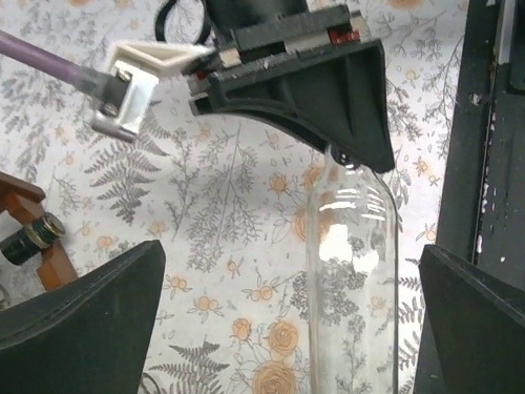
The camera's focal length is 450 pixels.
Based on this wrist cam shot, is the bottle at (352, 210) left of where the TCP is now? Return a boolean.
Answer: false
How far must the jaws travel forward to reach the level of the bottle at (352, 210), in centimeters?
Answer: 9.8
